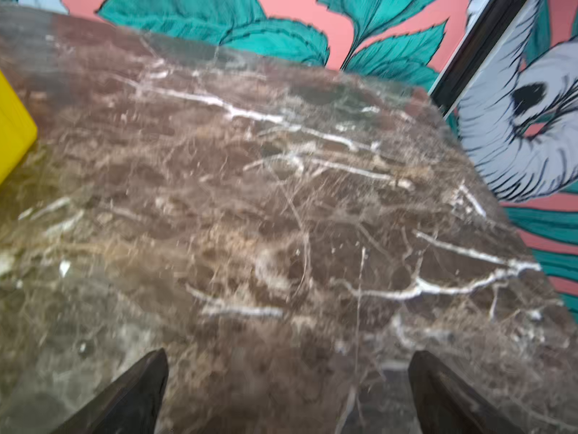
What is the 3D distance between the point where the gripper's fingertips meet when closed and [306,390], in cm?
4.8

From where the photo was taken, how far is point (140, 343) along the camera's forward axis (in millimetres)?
124

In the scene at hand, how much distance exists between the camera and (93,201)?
0.166 m

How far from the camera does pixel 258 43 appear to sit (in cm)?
37.0

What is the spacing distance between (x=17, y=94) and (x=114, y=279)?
0.202 meters

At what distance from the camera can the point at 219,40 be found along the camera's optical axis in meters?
0.365

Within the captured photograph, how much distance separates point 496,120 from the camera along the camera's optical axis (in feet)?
1.145

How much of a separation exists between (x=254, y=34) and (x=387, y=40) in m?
0.198

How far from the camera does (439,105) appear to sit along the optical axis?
1.402ft

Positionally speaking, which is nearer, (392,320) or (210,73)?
(392,320)

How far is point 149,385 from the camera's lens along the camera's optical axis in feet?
0.274

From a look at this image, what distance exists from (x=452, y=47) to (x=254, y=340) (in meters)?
0.480

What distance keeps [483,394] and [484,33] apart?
439 mm

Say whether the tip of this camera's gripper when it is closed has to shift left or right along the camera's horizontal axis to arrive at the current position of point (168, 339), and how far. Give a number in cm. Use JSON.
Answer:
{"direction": "left", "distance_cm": 6.2}

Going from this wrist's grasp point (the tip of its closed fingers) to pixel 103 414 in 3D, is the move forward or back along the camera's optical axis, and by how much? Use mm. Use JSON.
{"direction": "back", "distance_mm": 28}

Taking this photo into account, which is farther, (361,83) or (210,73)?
(361,83)

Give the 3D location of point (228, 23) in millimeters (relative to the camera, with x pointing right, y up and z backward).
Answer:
(-85, 256, -351)

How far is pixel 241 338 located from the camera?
13.5 cm

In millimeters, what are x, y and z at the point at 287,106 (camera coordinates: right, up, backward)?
(-2, 118, -282)

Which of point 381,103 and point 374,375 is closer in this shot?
point 374,375

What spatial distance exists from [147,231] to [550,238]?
396 millimetres

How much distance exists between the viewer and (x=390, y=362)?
0.468 ft

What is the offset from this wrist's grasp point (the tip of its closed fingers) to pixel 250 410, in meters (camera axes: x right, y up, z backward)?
(-0.016, -0.036, -0.024)

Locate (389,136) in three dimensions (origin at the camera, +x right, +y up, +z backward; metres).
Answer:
(0.117, 0.086, -0.287)

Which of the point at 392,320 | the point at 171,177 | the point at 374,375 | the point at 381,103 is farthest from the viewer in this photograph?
the point at 381,103

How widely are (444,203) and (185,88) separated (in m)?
0.287

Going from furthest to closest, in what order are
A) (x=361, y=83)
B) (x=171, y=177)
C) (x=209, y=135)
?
(x=361, y=83) → (x=209, y=135) → (x=171, y=177)
